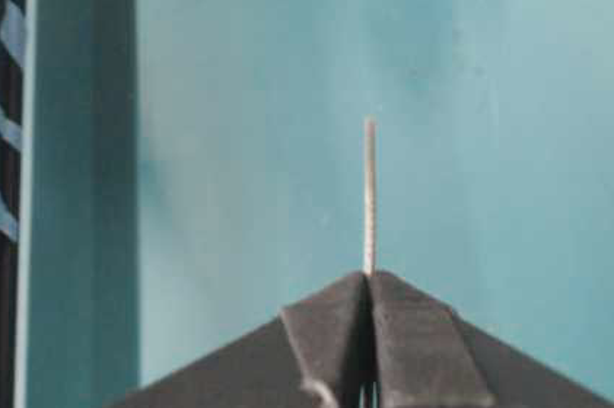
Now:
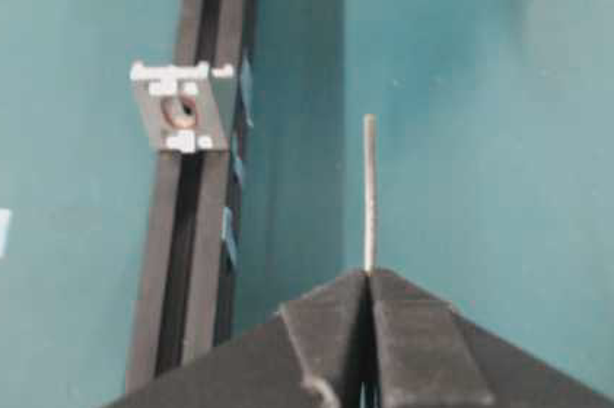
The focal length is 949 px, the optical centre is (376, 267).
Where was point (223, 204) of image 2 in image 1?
out of view
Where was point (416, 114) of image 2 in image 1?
[205, 32]
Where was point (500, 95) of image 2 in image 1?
[291, 2]
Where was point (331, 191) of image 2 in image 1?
[122, 130]
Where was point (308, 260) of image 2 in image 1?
[101, 208]
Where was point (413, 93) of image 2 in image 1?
[202, 8]
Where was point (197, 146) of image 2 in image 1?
out of view
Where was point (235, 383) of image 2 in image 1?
on the gripper
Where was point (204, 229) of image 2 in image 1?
out of view
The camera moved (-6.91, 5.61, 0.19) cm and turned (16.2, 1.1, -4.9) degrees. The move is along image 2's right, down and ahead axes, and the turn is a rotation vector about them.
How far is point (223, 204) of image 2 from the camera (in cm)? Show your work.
Same point in image 1: out of view, so can't triangulate
Estimated depth ≈ 24.1 cm
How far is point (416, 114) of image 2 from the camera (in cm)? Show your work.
Same point in image 1: (205, 32)
Lens distortion: small
Corrected for the turn = (205, 32) rotated by (-16.2, -1.1, 4.9) degrees = (200, 290)
Shift in x = 200 - 416 = -216 px
Pixels from centre = 200 - 376 = -176 px
Depth = (focal length × move right - pixels from centre × move ahead) / shift = (949 × (-6.91) - (-176) × 0.19) / (-216) = (-6557.59 - (-33.44)) / (-216) = -6524.15 / (-216) = 30.2 cm
